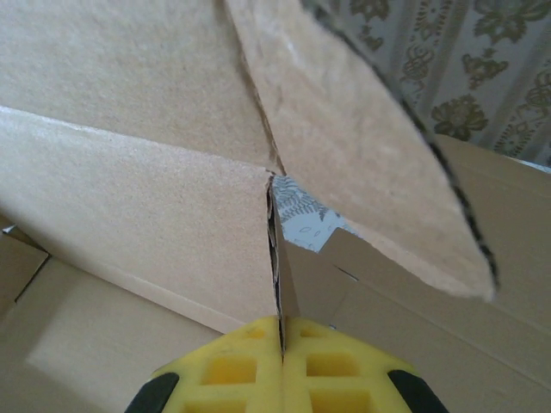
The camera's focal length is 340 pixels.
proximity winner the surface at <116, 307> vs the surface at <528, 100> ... surface at <116, 307>
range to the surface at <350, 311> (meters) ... 0.307
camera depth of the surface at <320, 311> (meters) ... 0.308
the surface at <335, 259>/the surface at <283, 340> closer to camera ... surface at <283, 340>
